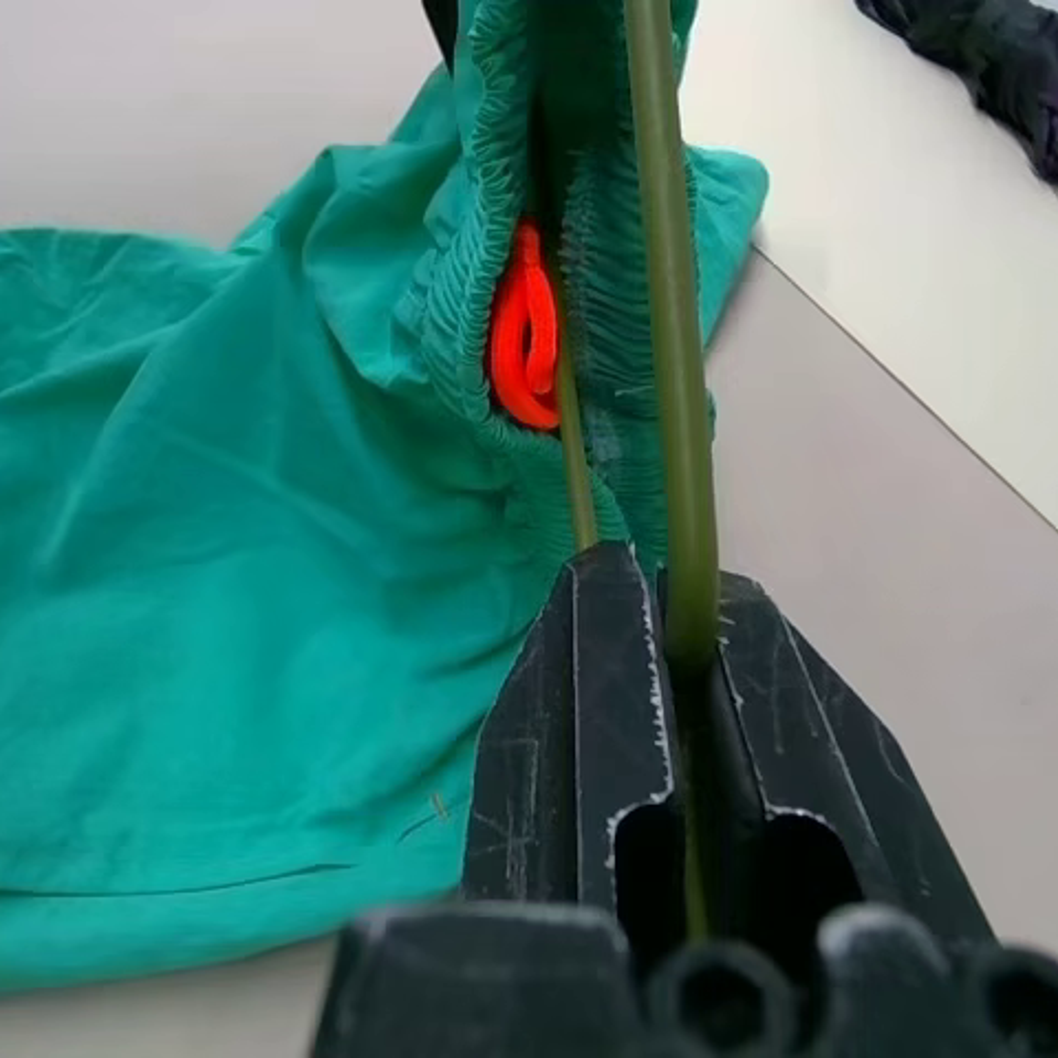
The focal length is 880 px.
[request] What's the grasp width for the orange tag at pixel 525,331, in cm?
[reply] Around 1.0 cm.
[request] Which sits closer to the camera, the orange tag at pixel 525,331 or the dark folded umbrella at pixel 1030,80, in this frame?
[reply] The orange tag.
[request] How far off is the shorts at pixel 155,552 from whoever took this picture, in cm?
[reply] Around 24.7 cm.
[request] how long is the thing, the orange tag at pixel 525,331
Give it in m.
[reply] Around 0.031 m.
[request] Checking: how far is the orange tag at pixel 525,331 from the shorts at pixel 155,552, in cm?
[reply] Around 16.4 cm.
